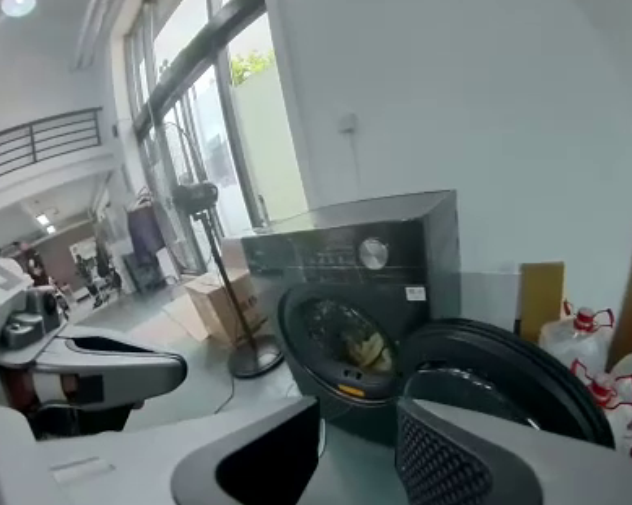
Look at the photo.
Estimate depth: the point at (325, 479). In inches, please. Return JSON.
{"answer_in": 26.3}
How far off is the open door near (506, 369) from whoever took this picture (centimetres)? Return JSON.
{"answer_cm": 23.7}
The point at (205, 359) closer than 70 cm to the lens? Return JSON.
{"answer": false}
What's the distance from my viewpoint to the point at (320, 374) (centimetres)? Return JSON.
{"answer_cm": 81.8}
